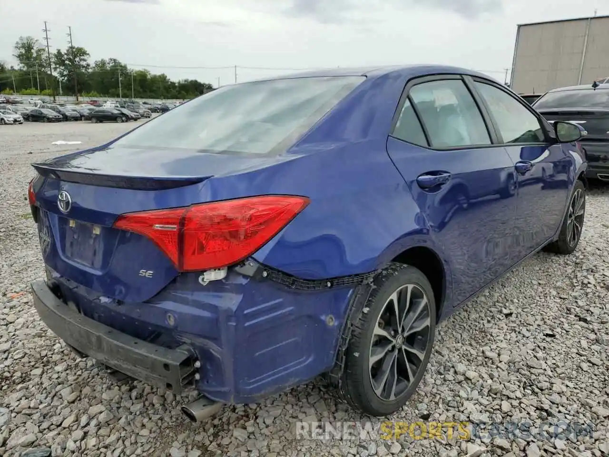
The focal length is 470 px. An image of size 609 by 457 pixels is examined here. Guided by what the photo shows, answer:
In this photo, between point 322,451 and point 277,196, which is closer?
point 277,196

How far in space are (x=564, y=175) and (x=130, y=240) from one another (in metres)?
3.51

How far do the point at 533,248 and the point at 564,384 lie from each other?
1.31 meters

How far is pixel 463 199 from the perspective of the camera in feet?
8.22

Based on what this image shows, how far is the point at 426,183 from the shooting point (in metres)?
2.25

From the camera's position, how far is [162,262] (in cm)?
168

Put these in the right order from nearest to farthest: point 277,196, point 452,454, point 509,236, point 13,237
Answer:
point 277,196 < point 452,454 < point 509,236 < point 13,237

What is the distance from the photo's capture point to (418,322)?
93.0 inches

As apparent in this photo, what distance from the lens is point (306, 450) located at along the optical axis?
211cm

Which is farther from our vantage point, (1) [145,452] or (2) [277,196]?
(1) [145,452]

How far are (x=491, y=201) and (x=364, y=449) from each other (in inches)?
61.3

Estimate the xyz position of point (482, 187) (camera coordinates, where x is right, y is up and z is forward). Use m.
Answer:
(1.00, 0.23, 2.67)

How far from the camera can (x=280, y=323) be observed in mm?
1706

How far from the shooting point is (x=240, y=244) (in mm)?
1591

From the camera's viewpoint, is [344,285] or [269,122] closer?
[344,285]

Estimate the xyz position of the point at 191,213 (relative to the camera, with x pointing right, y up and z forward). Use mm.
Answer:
(-379, 52, 1589)

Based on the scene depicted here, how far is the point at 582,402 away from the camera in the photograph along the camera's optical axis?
2.41 metres

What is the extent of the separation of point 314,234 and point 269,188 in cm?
24

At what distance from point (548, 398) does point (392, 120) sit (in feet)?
5.36

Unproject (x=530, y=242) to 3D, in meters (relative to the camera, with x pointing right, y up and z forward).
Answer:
(1.67, -0.10, 3.51)

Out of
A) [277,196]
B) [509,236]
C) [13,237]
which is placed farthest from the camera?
[13,237]

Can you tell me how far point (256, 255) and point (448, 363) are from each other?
169cm

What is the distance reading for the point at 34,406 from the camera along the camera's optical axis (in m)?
2.43
